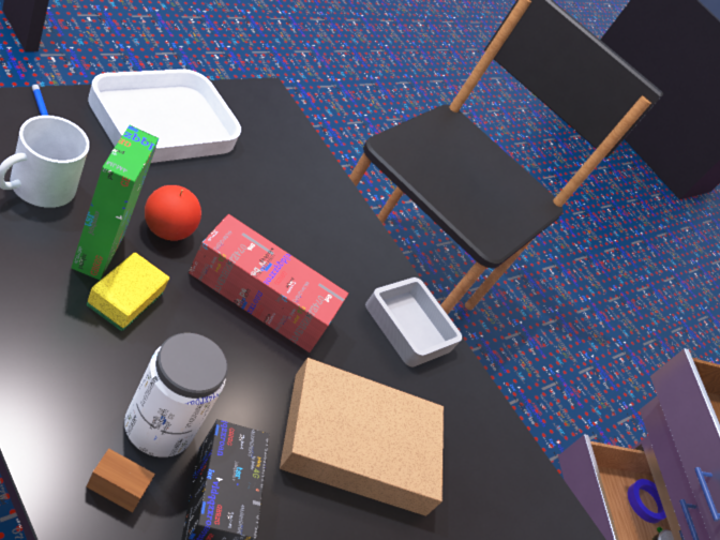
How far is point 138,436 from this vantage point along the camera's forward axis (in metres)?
0.937

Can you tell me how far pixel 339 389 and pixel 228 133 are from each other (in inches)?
20.37

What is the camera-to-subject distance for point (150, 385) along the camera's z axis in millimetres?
885

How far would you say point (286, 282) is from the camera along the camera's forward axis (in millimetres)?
1131

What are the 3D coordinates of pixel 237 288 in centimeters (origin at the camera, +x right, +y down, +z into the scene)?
(-16.7, 2.6, 113.7)

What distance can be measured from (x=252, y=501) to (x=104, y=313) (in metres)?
0.317

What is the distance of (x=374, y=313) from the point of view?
125.1 centimetres

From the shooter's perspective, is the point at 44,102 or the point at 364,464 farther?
the point at 44,102

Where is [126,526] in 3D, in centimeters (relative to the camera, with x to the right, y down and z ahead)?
(-24.9, 27.4, 89.3)

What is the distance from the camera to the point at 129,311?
40.40 inches

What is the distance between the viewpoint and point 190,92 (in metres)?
1.403

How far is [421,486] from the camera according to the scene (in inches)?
40.95

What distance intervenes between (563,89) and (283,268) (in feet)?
3.927

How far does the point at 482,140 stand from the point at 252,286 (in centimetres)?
126.5

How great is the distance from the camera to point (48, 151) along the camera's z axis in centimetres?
115.2

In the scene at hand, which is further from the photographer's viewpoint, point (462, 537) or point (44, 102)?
point (44, 102)

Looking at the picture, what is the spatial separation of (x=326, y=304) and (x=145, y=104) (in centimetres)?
47.5

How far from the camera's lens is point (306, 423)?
40.38 inches

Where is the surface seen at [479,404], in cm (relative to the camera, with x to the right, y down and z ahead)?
(17.6, 19.8, 123.6)

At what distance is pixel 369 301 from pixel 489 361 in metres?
1.207
